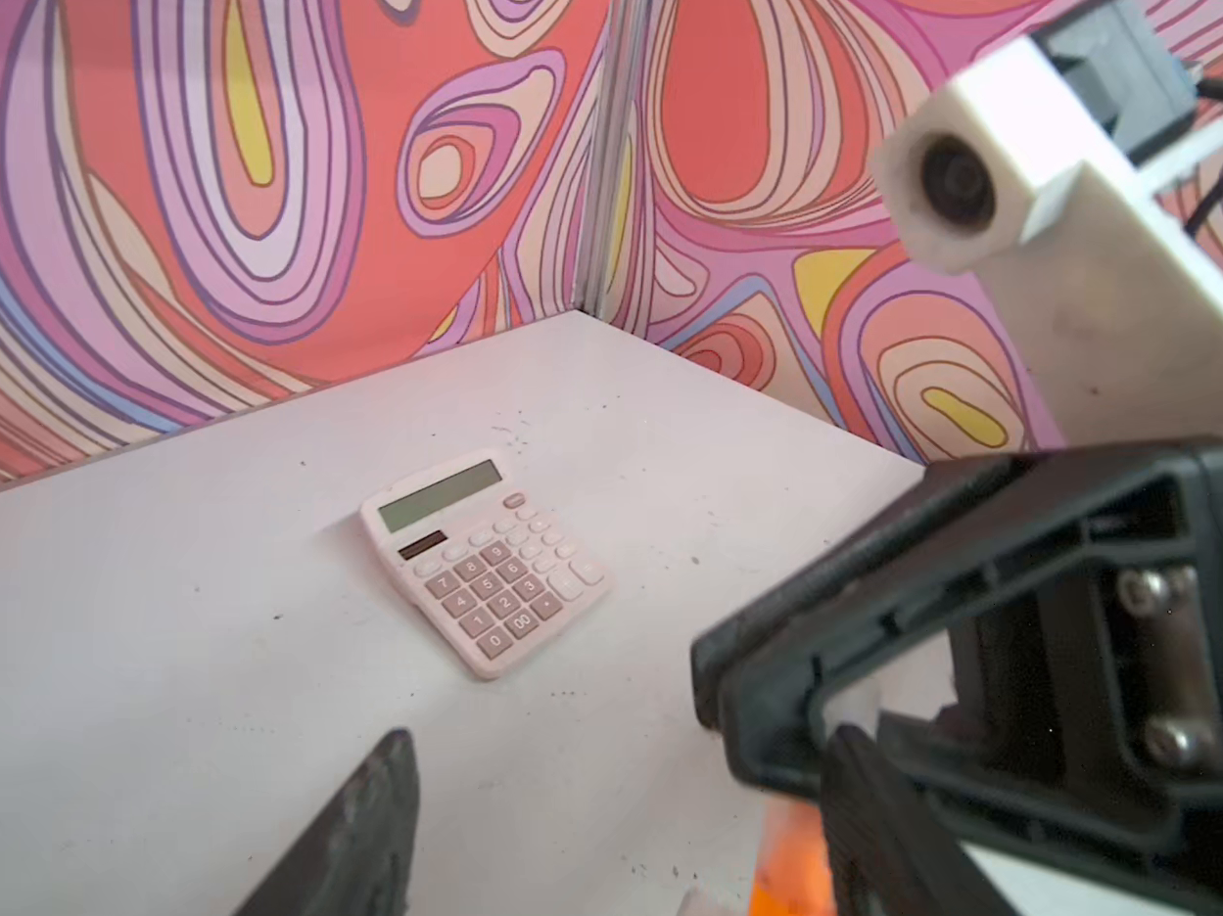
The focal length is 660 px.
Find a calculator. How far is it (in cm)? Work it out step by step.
Pixel: (482, 554)
Edge pixels: (413, 474), (554, 637)
Size in the image = √((554 - 413)² + (637 - 474)²) = 216 px
Physical size ≈ 14.7 cm
Distance from the camera = focal length · physical size / size in the image = 660 · 14.7 / 216 = 44.9 cm
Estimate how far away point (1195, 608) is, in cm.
10.0
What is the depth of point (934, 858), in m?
0.070
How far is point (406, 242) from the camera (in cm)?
70.0
